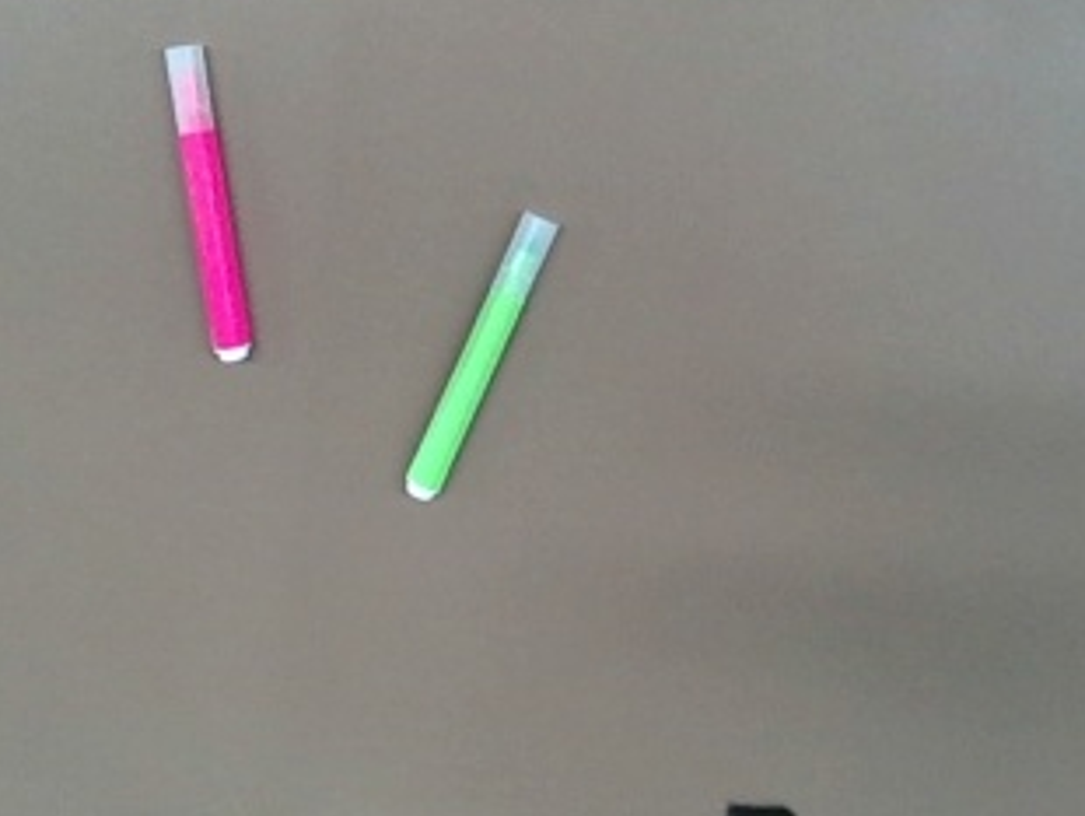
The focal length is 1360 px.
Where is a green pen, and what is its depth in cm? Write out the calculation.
Location: (533, 236)
Edges: (417, 498), (543, 217)
Size in the image = √((543 − 417)² + (498 − 217)²) = 308 px
True size ≈ 13.4 cm
Distance from the camera = focal length × true size ÷ size in the image = 1360 × 13.4 ÷ 308 = 59.2 cm
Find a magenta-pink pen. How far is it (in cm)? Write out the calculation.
Location: (190, 61)
Edges: (186, 48), (233, 360)
Size in the image = √((233 − 186)² + (360 − 48)²) = 316 px
True size ≈ 13.1 cm
Distance from the camera = focal length × true size ÷ size in the image = 1360 × 13.1 ÷ 316 = 56.4 cm
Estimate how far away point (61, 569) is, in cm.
61.2
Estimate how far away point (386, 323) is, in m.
0.583
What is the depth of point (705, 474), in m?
0.594
